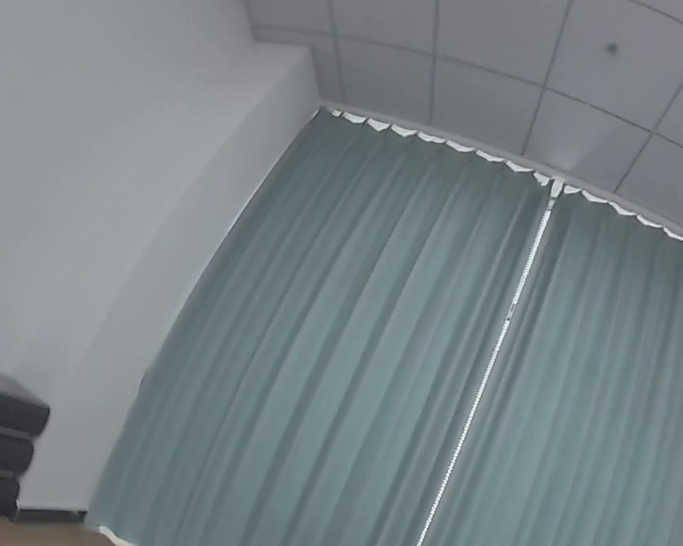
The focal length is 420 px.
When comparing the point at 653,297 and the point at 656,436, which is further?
the point at 653,297

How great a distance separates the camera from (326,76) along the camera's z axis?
275.5cm

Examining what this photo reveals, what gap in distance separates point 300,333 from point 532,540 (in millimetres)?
1506

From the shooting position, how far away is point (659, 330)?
1.85 m

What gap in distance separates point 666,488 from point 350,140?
2.72 meters

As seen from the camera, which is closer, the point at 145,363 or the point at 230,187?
the point at 145,363

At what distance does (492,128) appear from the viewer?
2424 millimetres

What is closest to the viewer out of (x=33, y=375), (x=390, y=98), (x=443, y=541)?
(x=443, y=541)

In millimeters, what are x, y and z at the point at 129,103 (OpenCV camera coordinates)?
(-1091, -911, 2140)

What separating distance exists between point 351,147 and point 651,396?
7.499 feet

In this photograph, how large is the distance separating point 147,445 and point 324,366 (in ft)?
3.31

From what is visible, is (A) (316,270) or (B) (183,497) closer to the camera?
(B) (183,497)

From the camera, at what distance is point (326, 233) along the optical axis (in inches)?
95.62

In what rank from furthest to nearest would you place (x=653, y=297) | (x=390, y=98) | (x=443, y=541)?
(x=390, y=98) > (x=653, y=297) > (x=443, y=541)

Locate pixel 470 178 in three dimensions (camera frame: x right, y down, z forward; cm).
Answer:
(74.3, -59.3, 250.4)

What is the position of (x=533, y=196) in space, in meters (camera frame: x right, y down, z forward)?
(1.099, -0.496, 2.369)

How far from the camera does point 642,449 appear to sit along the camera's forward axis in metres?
1.56

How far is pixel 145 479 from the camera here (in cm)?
189.2

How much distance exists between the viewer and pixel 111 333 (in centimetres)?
190.4

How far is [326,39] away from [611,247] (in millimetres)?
2031

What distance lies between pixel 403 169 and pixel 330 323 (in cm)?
108.9

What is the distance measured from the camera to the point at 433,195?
2473 mm

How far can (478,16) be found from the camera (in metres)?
1.88
